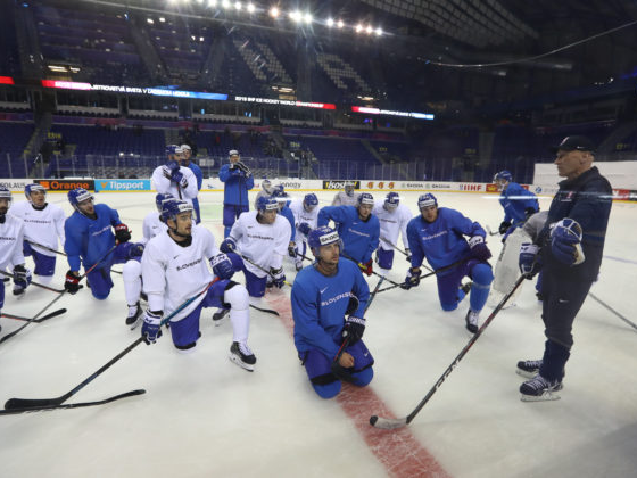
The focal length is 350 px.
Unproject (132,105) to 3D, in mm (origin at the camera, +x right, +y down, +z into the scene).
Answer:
(-14043, -10074, 25544)

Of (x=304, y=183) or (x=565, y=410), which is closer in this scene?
(x=565, y=410)

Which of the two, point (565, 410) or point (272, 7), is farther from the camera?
point (272, 7)

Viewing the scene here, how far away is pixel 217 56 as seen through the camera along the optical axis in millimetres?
29404

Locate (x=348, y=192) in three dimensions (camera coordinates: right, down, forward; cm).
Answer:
(60, -92, 697)

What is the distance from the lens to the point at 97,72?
24.9 metres

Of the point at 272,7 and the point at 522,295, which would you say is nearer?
the point at 522,295

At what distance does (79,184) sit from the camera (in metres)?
15.8

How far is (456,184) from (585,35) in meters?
15.3

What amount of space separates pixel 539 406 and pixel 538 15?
1541 centimetres

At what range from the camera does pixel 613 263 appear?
254 inches

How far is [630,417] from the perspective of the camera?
2513 mm

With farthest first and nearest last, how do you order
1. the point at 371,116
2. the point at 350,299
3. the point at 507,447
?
the point at 371,116
the point at 350,299
the point at 507,447

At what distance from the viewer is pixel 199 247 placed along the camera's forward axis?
10.4 feet

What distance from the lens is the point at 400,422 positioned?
7.65 feet

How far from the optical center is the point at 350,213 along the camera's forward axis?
5162mm

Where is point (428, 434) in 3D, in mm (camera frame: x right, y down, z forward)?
(729, 1301, 2331)

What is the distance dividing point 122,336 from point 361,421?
2578 millimetres

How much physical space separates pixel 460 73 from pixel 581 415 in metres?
31.7

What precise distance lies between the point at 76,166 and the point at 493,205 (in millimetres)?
19396

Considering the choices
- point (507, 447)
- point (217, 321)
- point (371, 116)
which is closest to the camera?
point (507, 447)

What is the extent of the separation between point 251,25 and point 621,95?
74.5 feet

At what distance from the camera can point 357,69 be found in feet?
112
